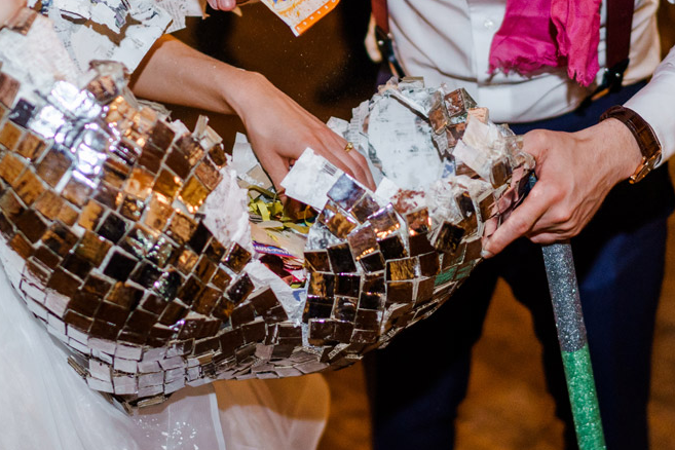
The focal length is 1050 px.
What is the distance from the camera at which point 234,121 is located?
4.68ft

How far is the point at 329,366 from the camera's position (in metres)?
1.23

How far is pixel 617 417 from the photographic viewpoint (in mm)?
1699

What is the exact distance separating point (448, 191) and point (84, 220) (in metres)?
0.39

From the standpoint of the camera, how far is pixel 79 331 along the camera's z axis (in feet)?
3.55

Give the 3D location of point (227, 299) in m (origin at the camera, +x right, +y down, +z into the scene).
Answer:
(-0.11, 0.08, 1.09)

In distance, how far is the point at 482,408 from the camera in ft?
7.69

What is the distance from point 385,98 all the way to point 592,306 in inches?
20.5

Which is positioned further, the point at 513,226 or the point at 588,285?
the point at 588,285

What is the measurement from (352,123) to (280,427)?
1.74 feet

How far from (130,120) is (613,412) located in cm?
101

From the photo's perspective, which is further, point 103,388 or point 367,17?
point 367,17

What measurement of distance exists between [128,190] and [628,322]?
3.01 feet

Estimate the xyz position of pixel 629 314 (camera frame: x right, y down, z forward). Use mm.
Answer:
(444, 137, 1637)

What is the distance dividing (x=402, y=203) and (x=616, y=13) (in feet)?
1.63

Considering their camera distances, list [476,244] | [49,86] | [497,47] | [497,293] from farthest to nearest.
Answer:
1. [497,293]
2. [497,47]
3. [476,244]
4. [49,86]

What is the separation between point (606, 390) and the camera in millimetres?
1668

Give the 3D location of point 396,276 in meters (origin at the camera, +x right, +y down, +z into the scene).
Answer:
(0.06, 0.06, 1.13)

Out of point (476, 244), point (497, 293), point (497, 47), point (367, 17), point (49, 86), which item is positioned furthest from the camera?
point (497, 293)

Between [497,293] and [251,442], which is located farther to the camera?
[497,293]

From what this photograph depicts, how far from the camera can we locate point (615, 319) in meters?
1.63

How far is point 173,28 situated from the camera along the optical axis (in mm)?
1279

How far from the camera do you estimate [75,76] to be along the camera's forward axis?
1.01 metres
